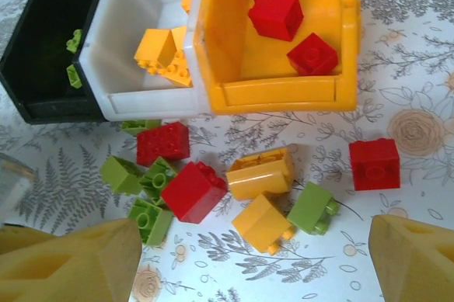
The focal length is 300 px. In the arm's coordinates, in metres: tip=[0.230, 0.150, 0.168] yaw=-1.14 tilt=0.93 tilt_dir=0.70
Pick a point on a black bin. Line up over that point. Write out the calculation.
Black bin: pixel (54, 46)
Going straight down, the gripper lands at: (325, 246)
Gap right in the picture ≈ -0.297 m
Gap up in the picture ≈ 0.235 m
Picture right, in the arm's axes = (cos(yaw), sin(yaw)) = (cos(-1.14), sin(-1.14)) = (0.418, -0.909)
Picture up, in the arm's axes = (-sin(yaw), cos(yaw)) = (0.909, 0.418)
Move = gap right × picture right + gap up × picture up = -0.297 × (0.418, -0.909) + 0.235 × (0.909, 0.418) = (0.089, 0.368) m
Goal = tip + move = (0.230, 0.150) + (0.089, 0.368) = (0.319, 0.518) m
Length of the move = √(0.089² + 0.368²) = 0.379 m
Lined up before moving (within 0.02 m)? 0.379 ≥ 0.02, so no
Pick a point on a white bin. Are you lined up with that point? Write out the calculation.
White bin: pixel (133, 22)
Going straight down, the gripper lands at: (325, 246)
Gap right in the picture ≈ -0.174 m
Gap up in the picture ≈ 0.231 m
Picture right, in the arm's axes = (cos(yaw), sin(yaw)) = (cos(-1.14), sin(-1.14)) = (0.418, -0.909)
Picture up, in the arm's axes = (-sin(yaw), cos(yaw)) = (0.909, 0.418)
Move = gap right × picture right + gap up × picture up = -0.174 × (0.418, -0.909) + 0.231 × (0.909, 0.418) = (0.137, 0.255) m
Goal = tip + move = (0.230, 0.150) + (0.137, 0.255) = (0.367, 0.405) m
Length of the move = √(0.137² + 0.255²) = 0.289 m
Lined up (within 0.02 m)? 0.289 ≥ 0.02, so no
